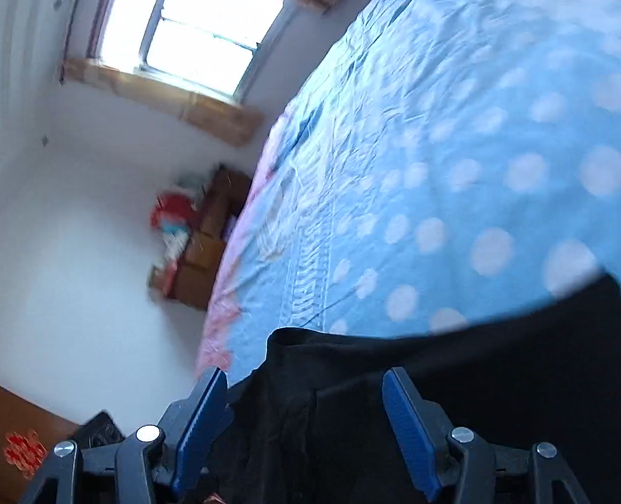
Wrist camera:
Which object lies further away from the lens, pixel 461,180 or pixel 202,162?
pixel 202,162
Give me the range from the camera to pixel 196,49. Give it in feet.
6.5
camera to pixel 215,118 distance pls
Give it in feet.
7.4
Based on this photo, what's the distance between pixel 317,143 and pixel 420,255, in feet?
1.6
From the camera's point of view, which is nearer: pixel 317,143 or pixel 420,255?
pixel 420,255
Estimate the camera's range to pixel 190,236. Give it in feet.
7.1
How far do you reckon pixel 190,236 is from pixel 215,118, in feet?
3.2
